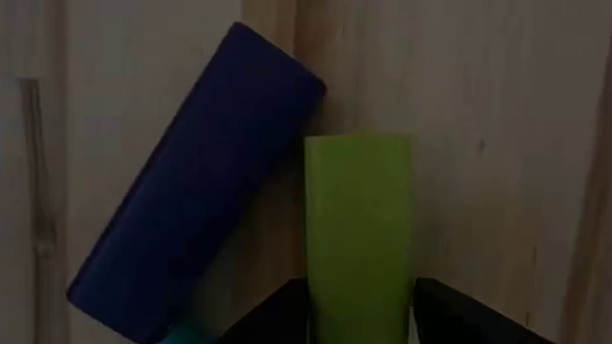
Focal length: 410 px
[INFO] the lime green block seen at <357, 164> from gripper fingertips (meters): 0.038
